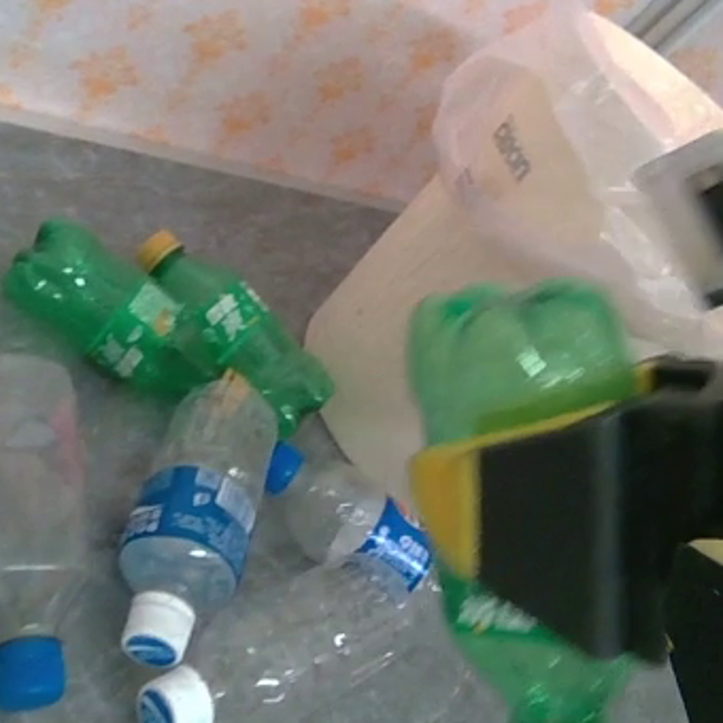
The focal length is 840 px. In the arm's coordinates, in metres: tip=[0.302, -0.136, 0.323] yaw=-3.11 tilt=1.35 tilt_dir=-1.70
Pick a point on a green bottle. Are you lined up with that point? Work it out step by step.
Green bottle: pixel (519, 375)
Spot straight below the gripper: below the image
Error right in the image: about 0.102 m
Error up in the image: about 0.101 m
Image right, in the arm's axes = (cos(yaw), sin(yaw)) = (cos(-3.11), sin(-3.11)) = (-1.000, -0.032)
Image up, in the arm's axes = (-sin(yaw), cos(yaw)) = (0.032, -1.000)
Move = error right * image right + error up * image up = 0.102 * (-1.000, -0.032) + 0.101 * (0.032, -1.000) = (-0.099, -0.104) m
Target = tip + move = (0.302, -0.136) + (-0.099, -0.104) = (0.203, -0.240) m
Length of the move = sqrt((-0.099)^2 + (-0.104)^2) = 0.144 m
Lined up (within 0.02 m)? 0.144 >= 0.02, so no
